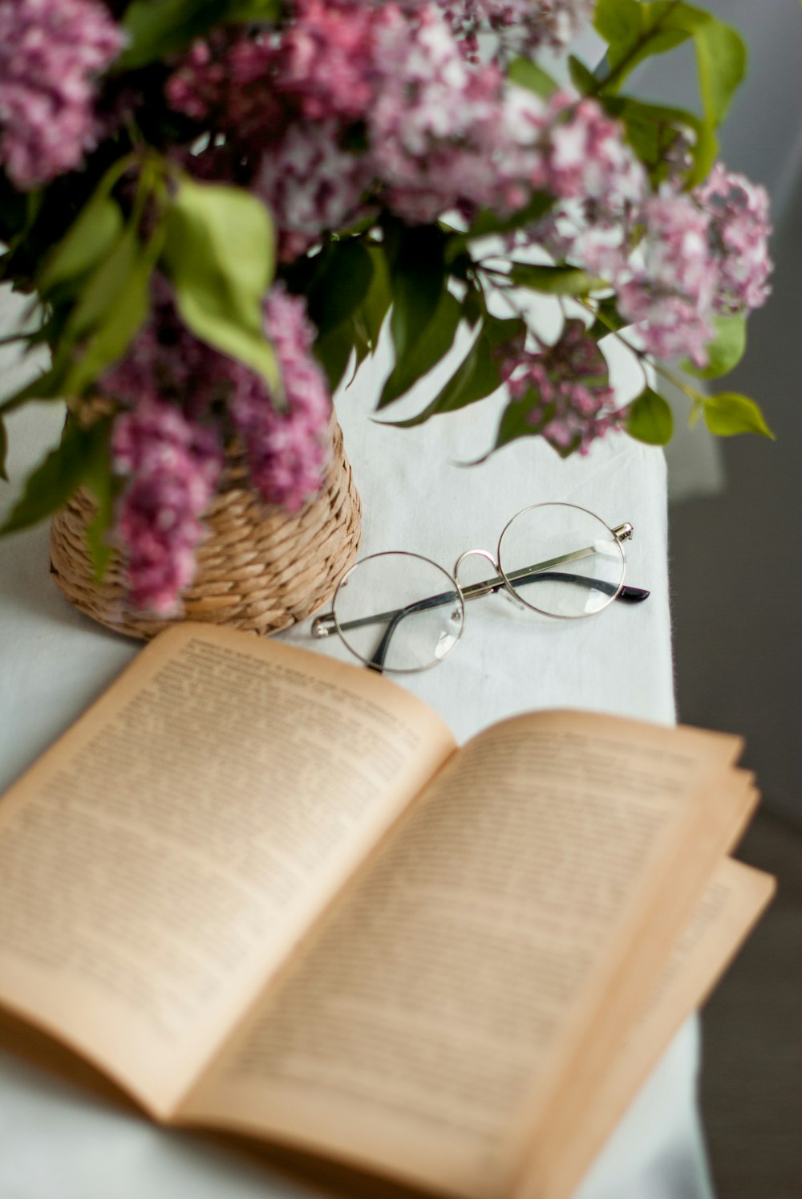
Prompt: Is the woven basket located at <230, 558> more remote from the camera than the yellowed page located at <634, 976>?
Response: yes

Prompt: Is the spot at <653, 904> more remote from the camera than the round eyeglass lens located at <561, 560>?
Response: no

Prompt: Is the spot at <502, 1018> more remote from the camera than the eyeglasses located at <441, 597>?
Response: no

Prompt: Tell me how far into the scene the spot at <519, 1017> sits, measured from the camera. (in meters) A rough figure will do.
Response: 0.50

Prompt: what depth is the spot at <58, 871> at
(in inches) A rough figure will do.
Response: 22

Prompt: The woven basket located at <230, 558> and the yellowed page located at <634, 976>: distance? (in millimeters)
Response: 208

